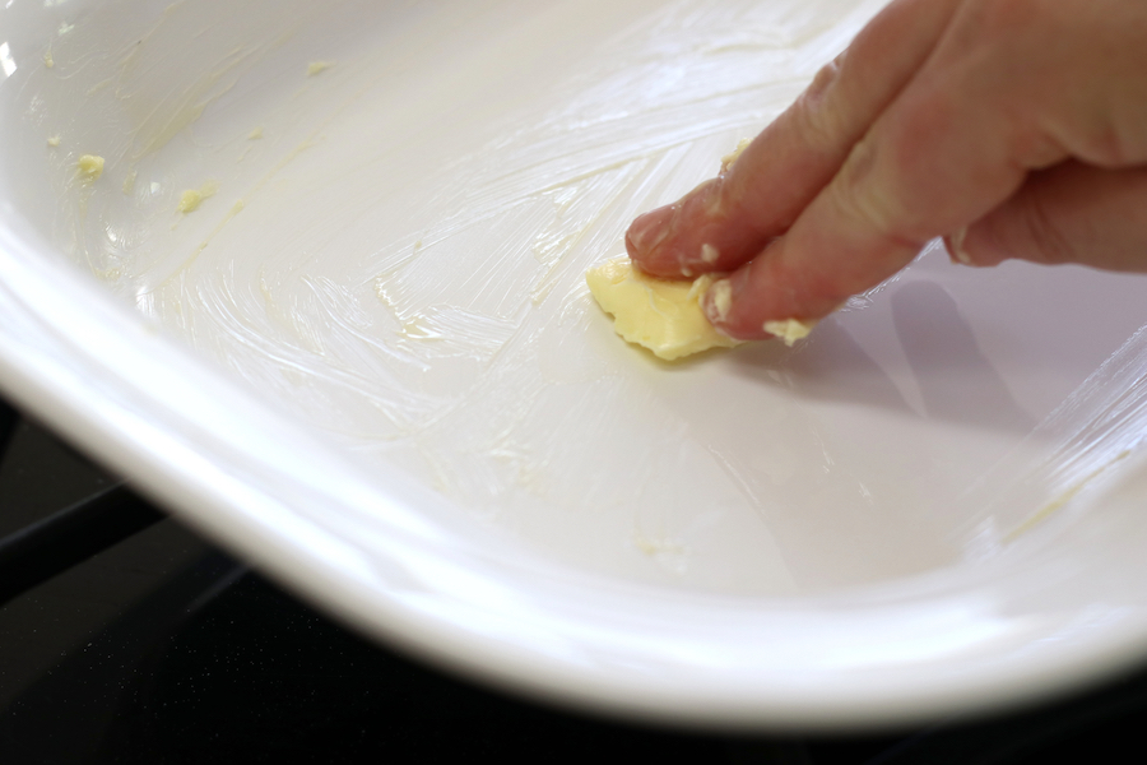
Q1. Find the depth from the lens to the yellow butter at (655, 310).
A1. About 7.7 in

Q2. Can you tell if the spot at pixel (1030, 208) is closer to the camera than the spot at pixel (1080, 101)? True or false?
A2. False

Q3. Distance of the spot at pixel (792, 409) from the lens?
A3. About 7.4 in

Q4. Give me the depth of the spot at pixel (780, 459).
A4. About 7.1 in

